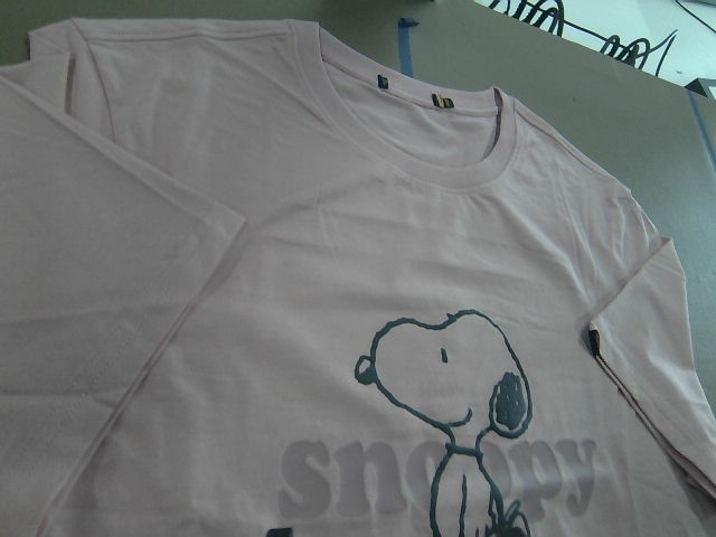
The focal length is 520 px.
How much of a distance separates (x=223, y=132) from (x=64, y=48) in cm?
8.8

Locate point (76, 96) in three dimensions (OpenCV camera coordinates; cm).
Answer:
(-14.2, -8.8, 26.1)

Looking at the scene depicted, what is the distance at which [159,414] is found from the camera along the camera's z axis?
226 millimetres

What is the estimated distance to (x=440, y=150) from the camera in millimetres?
371

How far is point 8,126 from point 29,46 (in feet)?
0.163

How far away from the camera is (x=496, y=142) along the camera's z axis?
401mm

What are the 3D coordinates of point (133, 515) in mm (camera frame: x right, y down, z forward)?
(-91, 98, 209)

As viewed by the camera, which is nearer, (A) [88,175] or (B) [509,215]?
(A) [88,175]

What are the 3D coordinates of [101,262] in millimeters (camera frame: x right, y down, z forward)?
(-118, -4, 238)

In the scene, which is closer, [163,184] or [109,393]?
[109,393]

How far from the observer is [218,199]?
0.909 ft

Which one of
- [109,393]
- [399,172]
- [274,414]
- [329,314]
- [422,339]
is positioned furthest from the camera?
[399,172]

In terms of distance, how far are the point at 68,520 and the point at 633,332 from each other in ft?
1.225

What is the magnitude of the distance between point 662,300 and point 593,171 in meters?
0.121

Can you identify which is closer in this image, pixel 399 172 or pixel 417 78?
pixel 399 172

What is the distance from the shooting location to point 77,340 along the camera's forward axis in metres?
0.222

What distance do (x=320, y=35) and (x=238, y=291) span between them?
0.198 meters

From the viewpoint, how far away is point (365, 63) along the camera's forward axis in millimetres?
366

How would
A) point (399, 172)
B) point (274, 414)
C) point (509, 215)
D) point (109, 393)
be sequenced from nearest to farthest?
point (109, 393) → point (274, 414) → point (399, 172) → point (509, 215)

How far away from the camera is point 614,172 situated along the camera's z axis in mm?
468

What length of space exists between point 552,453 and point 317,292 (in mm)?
176

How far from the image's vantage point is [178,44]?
11.84 inches

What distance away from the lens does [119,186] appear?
0.836 ft
